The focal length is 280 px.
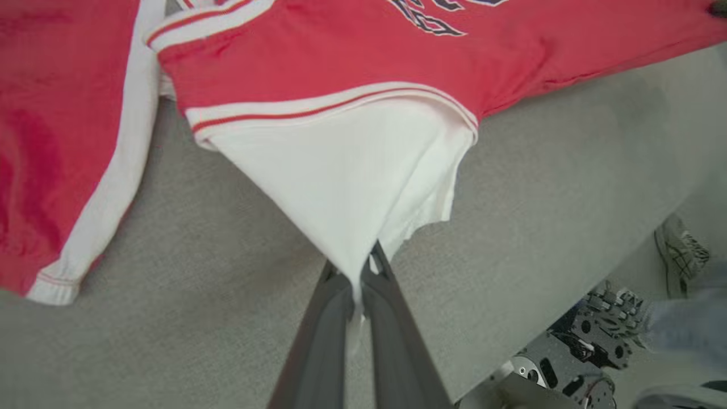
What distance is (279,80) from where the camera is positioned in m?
0.16

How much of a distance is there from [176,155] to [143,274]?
80 mm

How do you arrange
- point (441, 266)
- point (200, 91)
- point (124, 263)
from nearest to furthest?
point (200, 91) → point (124, 263) → point (441, 266)

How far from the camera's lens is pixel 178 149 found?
0.18 meters

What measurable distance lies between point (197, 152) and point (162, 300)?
99 millimetres

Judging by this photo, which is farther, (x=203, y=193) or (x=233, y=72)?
(x=203, y=193)

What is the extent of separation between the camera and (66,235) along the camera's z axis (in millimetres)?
151

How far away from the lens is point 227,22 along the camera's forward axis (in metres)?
0.16

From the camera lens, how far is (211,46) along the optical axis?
15.4cm

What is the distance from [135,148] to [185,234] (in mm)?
60

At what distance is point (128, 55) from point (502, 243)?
0.30 metres

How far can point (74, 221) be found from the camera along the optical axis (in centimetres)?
15.2

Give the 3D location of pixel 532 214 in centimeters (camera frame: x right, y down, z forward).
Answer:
(15.6, -0.4, 25.5)

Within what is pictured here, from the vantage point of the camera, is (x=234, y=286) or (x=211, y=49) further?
(x=234, y=286)

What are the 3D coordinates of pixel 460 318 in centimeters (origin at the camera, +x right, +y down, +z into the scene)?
(7.9, 8.1, 22.5)

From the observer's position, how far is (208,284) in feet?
0.59

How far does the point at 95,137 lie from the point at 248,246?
11.0 cm

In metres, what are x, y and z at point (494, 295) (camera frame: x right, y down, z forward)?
(0.112, 0.065, 0.236)

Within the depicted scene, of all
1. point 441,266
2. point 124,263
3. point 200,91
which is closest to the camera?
point 200,91

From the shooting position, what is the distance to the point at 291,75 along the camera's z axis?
160 millimetres

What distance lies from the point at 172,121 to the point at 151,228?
0.07 meters

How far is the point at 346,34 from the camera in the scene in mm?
176
